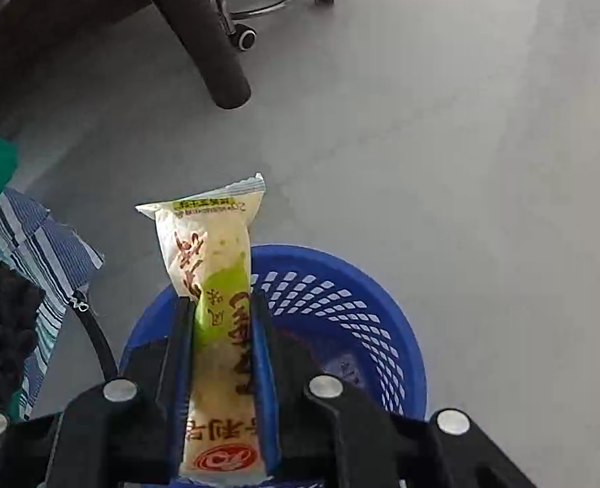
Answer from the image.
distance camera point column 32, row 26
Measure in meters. 0.633 m
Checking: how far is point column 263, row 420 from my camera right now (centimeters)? 7.9 cm
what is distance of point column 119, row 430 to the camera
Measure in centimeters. 6.9 cm
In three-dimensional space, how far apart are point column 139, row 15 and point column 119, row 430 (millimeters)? 1095 mm
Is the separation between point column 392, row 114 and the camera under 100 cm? Yes
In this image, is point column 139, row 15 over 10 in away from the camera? Yes
